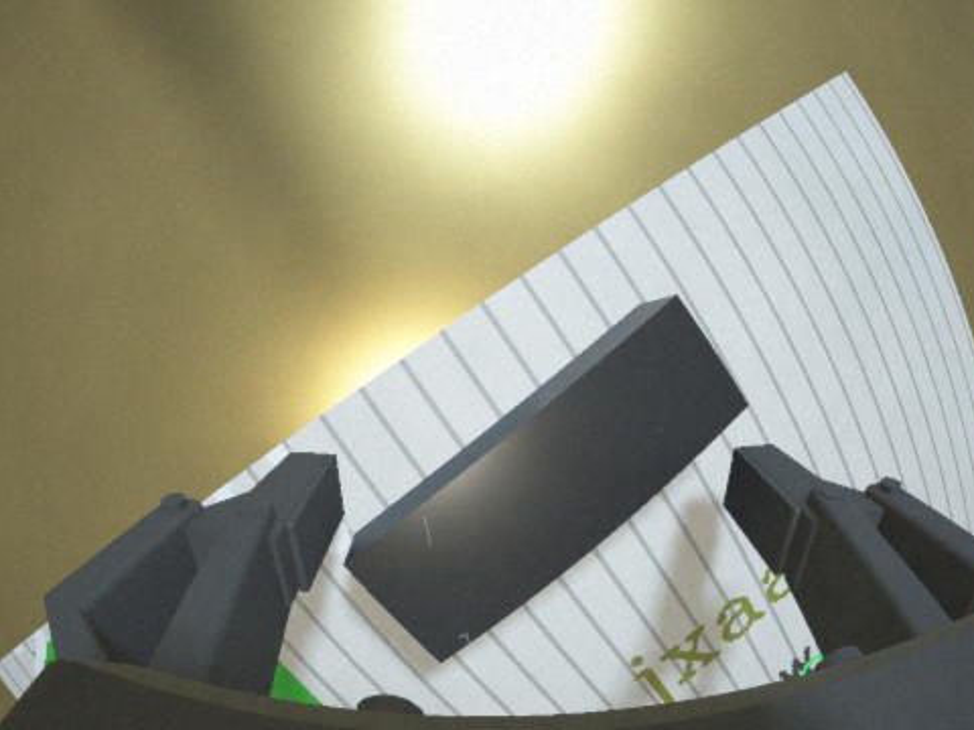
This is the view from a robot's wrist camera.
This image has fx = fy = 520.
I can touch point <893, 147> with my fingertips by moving 5 inches right, 4 inches up and 2 inches forward.
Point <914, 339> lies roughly 5 inches from the fingertips.
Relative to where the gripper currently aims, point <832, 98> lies 4 inches right and 4 inches up.
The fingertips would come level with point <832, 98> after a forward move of 2 inches.
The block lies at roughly 4 inches from the camera.
